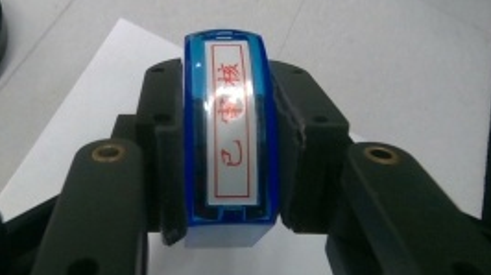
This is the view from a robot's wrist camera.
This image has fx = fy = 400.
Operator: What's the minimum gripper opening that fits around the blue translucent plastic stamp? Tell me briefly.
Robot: Just about 2 cm.
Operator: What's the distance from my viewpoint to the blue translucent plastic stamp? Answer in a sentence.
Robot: I'd say 8 cm.
